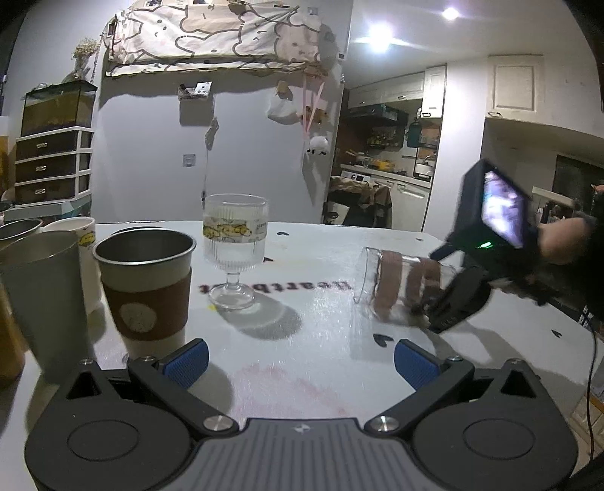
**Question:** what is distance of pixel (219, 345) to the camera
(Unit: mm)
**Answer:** That's 259 millimetres.

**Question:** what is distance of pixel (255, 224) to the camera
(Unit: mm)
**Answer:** That's 289 millimetres.

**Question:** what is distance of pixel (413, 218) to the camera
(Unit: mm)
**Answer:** That's 2234 millimetres.

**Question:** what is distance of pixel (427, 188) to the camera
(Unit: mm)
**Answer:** That's 2036 millimetres.

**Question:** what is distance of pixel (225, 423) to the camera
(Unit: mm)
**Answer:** That's 61 millimetres.

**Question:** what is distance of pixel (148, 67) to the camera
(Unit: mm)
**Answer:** That's 807 millimetres.

